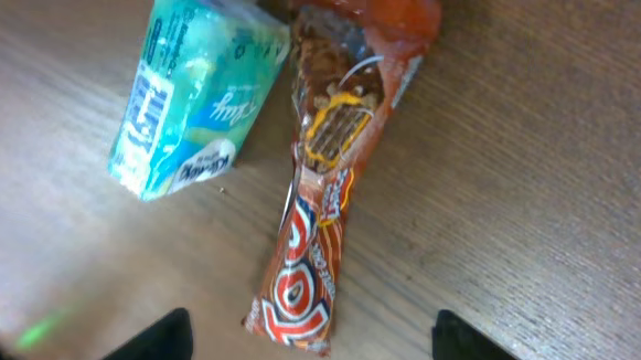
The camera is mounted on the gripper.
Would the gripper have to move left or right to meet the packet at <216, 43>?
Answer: left
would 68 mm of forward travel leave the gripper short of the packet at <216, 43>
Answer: no
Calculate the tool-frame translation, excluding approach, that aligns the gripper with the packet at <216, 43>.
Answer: left by 29 mm, up by 69 mm
